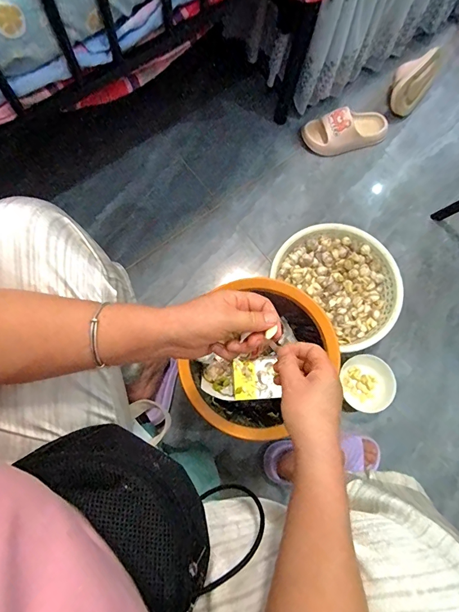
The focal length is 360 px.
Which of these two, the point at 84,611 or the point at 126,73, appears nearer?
the point at 84,611

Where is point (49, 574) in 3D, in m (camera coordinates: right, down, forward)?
(-0.112, 0.166, 0.224)

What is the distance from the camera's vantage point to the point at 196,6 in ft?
1.863

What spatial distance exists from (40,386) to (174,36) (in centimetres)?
56.3

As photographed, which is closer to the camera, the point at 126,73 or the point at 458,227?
the point at 126,73

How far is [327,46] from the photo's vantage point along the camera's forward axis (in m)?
0.789

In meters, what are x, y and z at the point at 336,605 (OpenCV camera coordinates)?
(0.088, 0.245, 0.296)

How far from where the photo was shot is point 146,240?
93.8cm

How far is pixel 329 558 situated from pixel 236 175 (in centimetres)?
89.1

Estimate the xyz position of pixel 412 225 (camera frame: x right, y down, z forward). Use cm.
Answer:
(48.2, -21.3, 95.2)

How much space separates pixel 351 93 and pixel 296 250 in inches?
22.70

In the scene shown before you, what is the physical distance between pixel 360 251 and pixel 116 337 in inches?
26.28

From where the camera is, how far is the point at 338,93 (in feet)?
3.274

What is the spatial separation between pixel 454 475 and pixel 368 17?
105.2 centimetres

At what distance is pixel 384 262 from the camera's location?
0.827 meters

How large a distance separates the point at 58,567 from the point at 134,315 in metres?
0.204

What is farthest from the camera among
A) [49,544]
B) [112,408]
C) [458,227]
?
[458,227]

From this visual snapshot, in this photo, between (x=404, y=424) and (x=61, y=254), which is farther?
(x=404, y=424)

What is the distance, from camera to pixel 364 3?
778 mm

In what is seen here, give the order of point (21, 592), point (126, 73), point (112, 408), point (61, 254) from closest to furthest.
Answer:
1. point (21, 592)
2. point (61, 254)
3. point (112, 408)
4. point (126, 73)

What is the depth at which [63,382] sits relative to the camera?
421mm

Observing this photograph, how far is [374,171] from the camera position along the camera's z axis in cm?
99.4

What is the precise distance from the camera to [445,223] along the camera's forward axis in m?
0.947
